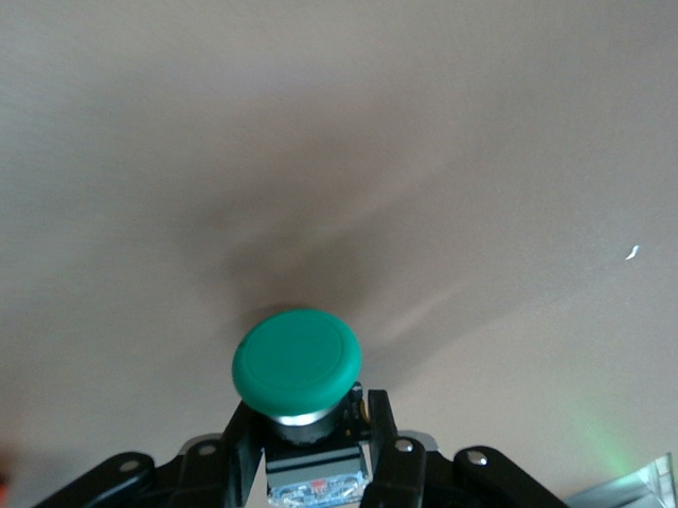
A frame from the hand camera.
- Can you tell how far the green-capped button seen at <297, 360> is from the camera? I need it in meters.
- 0.125 meters
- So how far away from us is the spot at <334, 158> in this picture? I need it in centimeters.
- 12.4 centimeters
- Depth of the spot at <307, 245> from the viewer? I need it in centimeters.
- 13.9 centimeters
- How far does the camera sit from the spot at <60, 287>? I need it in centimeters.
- 13.1 centimeters
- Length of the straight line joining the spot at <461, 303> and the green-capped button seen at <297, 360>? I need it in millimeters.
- 75 millimeters
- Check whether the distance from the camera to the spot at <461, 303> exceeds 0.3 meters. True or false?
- false
